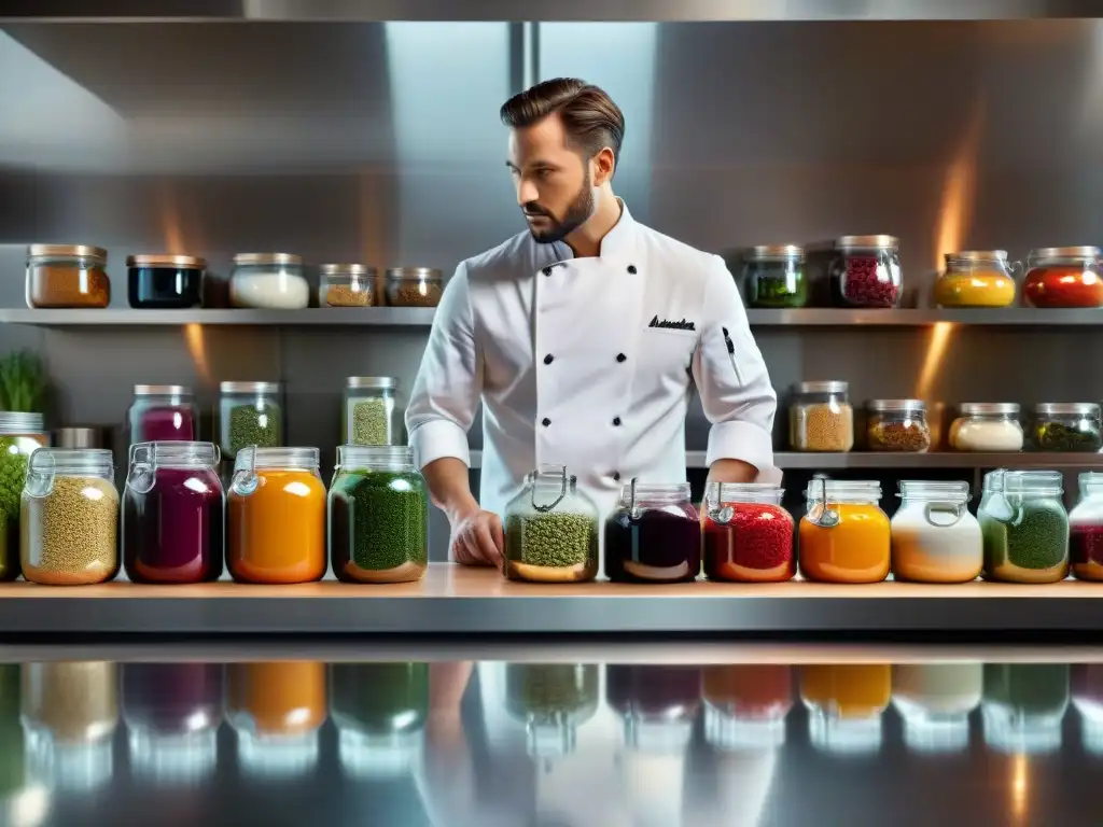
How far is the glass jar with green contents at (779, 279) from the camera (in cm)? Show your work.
Edge pixels: (743, 282), (808, 282)
Real size ~ 15.8 cm
Apparent size = 808 - 743 = 65 px
Focal length ~ 1190 px
Depth = focal length * real size / apparent size = 1190 * 15.8 / 65 = 289.3 cm
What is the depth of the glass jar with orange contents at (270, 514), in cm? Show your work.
Edge pixels: (276, 447), (276, 584)
Real size ~ 14.5 cm
Apparent size = 584 - 447 = 137 px
Depth = focal length * real size / apparent size = 1190 * 14.5 / 137 = 125.9 cm
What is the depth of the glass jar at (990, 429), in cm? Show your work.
Edge pixels: (948, 431), (1023, 431)
Real size ~ 18.4 cm
Apparent size = 1023 - 948 = 75 px
Depth = focal length * real size / apparent size = 1190 * 18.4 / 75 = 291.9 cm
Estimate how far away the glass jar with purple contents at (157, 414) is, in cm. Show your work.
Edge pixels: (126, 414), (196, 414)
Real size ~ 16.8 cm
Apparent size = 196 - 126 = 70 px
Depth = focal length * real size / apparent size = 1190 * 16.8 / 70 = 285.6 cm
